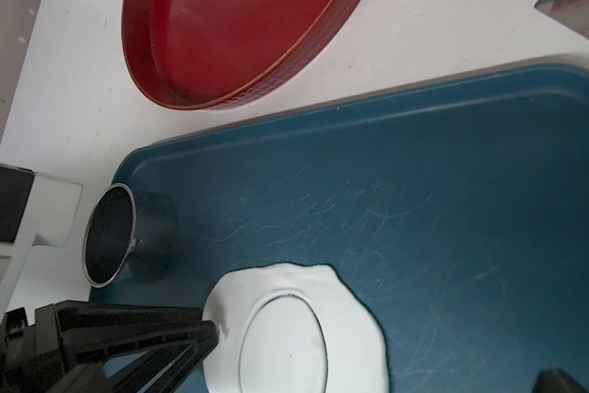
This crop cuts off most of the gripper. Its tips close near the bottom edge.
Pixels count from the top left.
Relative to the jaws, the side-to-side position of the blue tray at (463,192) is 6.0 cm right.
The blue tray has a depth from the camera of 19.5 cm.
